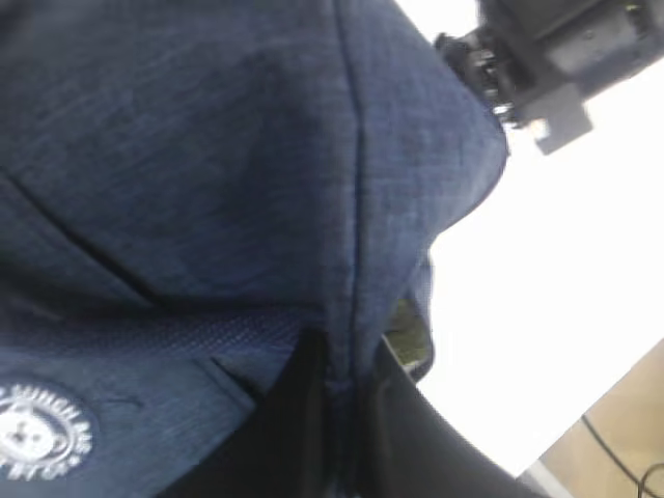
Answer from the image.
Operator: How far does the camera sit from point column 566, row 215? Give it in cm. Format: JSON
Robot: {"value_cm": 40.6}
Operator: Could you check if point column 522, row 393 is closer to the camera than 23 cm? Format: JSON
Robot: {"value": false}
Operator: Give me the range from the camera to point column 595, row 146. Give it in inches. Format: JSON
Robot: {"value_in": 16.3}
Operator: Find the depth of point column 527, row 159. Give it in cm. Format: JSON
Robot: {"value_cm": 39.0}
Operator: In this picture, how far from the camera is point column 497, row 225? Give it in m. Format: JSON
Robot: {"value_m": 0.384}
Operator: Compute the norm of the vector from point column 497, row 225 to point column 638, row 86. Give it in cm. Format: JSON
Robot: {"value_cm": 17.9}
